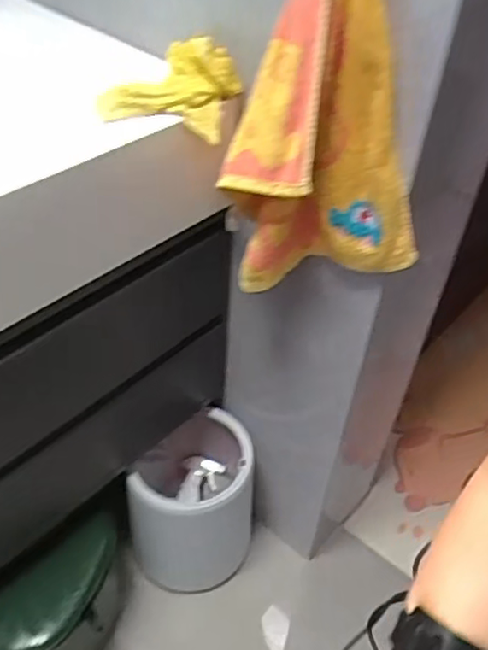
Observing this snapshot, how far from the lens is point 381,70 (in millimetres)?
590

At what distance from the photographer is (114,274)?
29.85 inches

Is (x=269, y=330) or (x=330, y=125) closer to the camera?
(x=330, y=125)

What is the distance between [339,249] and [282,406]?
16.40 inches

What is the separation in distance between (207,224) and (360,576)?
0.816 metres

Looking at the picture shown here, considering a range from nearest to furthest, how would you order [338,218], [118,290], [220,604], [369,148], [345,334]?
[369,148] < [338,218] < [118,290] < [345,334] < [220,604]

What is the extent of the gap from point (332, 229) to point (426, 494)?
857 mm

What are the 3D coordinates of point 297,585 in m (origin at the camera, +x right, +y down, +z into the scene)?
(0.107, 0.520, 1.225)

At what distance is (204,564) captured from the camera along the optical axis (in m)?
1.201

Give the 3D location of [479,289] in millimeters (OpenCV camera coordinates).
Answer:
(705, -107, 1875)

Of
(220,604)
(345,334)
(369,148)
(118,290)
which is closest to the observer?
(369,148)

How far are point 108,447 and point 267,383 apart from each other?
0.289m

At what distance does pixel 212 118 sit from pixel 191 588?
0.872m

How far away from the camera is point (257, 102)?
64.6cm

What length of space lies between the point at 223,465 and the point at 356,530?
31.4cm

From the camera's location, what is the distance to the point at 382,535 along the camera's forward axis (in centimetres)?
128.9

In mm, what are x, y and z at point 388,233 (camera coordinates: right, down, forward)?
(160, -101, 695)

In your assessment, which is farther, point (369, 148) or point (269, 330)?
point (269, 330)

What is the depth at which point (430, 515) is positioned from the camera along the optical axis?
1.327m

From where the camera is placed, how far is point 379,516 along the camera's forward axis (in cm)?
131.2

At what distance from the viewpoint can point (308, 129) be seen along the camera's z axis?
0.623m

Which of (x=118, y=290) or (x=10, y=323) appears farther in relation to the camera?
(x=118, y=290)

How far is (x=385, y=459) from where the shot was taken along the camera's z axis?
138.9 cm
